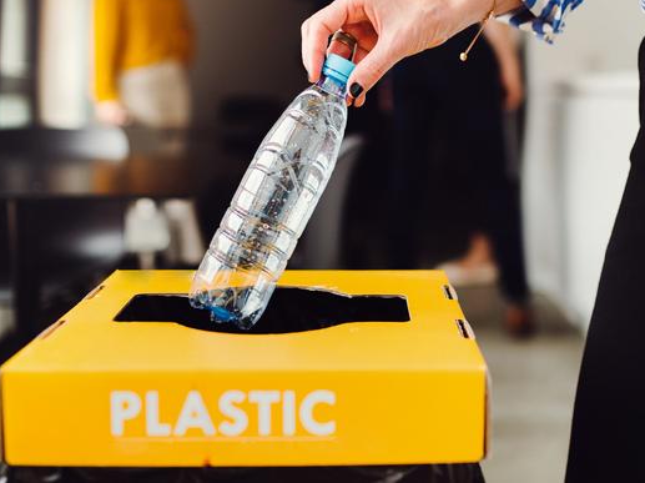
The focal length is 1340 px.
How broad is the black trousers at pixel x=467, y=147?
41 cm
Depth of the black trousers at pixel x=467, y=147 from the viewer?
495 cm
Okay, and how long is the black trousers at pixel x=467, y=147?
96 cm
